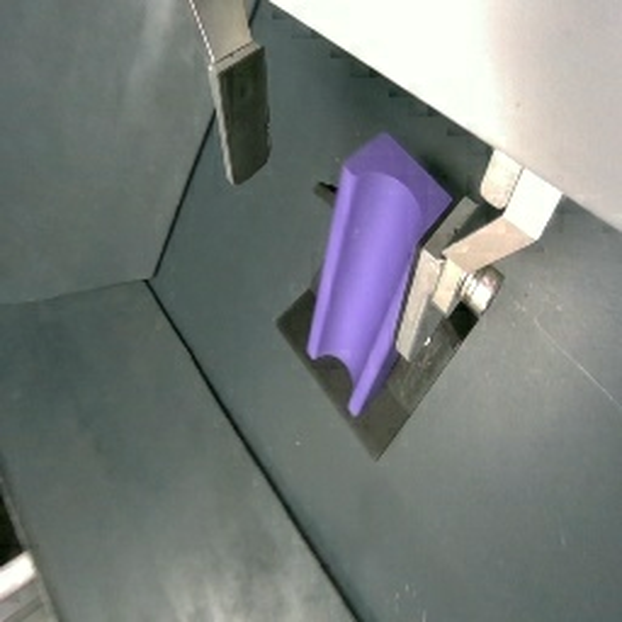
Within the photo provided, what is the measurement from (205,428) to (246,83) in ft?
1.04

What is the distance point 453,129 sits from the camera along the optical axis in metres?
0.28

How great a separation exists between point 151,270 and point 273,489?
0.784 ft

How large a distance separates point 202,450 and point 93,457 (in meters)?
0.12

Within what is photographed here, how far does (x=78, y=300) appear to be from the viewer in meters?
0.46

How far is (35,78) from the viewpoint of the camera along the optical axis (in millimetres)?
360

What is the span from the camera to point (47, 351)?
436 millimetres

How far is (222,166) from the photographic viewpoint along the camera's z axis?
1.292ft

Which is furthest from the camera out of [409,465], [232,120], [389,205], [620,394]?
[409,465]

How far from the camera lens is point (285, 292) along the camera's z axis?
367 mm

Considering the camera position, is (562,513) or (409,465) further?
(409,465)

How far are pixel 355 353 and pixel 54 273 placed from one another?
0.37 metres

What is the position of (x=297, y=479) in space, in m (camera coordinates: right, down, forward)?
(-0.006, 0.127, 0.377)

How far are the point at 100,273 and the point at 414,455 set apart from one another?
0.38m

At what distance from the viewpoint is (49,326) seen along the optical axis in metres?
0.45

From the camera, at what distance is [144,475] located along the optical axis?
1.276 feet

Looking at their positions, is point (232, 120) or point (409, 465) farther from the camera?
point (409, 465)

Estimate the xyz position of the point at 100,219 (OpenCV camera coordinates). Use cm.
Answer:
(-22.8, -7.7, 42.3)

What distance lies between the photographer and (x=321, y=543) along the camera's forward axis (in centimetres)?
36.9

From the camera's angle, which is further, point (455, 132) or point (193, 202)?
point (193, 202)

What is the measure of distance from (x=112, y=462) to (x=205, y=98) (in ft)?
0.97

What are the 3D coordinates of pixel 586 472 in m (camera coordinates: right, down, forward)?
(0.190, 0.081, 0.252)

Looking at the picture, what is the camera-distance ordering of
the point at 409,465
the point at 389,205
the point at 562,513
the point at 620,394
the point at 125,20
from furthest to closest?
the point at 125,20 > the point at 409,465 > the point at 562,513 > the point at 620,394 > the point at 389,205
